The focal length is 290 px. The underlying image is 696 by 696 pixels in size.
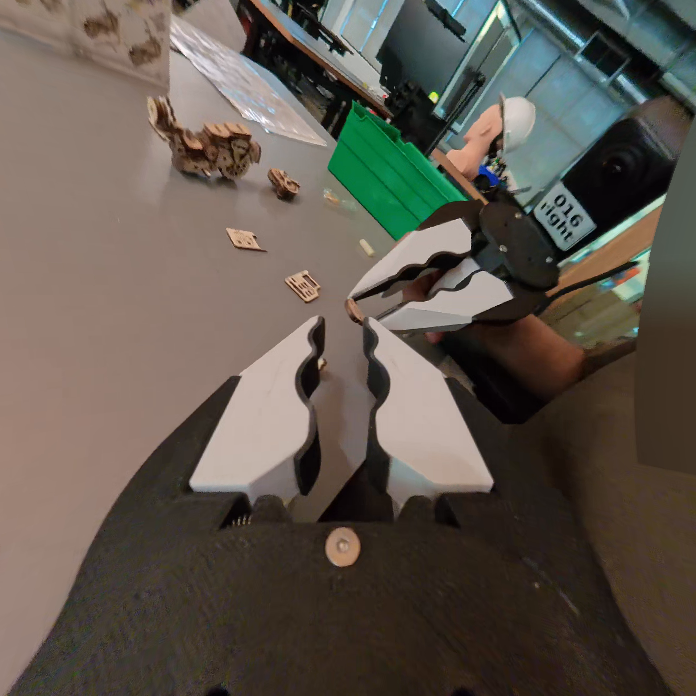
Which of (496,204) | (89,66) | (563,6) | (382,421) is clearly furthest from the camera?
(563,6)

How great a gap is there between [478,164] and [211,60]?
146.3 centimetres

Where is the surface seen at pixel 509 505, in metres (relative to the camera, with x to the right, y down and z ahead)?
(0.033, 0.032, 0.060)

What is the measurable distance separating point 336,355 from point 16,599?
0.638 feet

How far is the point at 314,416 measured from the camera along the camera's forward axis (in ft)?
0.263

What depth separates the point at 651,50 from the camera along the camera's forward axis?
3.335m

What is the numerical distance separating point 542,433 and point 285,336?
0.719ft

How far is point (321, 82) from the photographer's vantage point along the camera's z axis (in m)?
2.126

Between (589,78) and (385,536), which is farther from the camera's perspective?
(589,78)

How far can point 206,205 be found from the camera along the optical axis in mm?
260

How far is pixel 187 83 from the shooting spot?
38.7cm

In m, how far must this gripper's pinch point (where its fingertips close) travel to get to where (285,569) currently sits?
0.117

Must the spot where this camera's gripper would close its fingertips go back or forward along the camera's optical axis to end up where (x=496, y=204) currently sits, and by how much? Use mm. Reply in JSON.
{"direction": "forward", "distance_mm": 61}

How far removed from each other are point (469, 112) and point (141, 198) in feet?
4.559

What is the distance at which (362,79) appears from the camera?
15.570ft

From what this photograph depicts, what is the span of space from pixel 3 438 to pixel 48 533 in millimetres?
40

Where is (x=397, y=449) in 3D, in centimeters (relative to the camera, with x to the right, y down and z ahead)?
(1.2, 2.5, 7.2)

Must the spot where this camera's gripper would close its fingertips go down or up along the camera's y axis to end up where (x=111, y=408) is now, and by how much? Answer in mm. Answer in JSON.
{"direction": "down", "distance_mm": 42}

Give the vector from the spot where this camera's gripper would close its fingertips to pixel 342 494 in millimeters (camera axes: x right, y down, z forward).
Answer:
(-3, 104, 25)

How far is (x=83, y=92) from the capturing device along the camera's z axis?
0.252m

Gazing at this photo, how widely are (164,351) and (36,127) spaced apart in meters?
0.194

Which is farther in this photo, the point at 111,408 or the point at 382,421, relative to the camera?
the point at 111,408

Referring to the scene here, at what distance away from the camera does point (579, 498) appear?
0.157 metres

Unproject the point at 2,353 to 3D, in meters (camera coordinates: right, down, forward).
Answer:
(-0.144, 0.002, 0.122)

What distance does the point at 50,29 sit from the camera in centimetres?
25.4

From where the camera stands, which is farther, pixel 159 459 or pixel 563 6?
pixel 563 6

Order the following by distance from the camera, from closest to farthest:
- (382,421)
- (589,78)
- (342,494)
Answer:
(382,421)
(342,494)
(589,78)
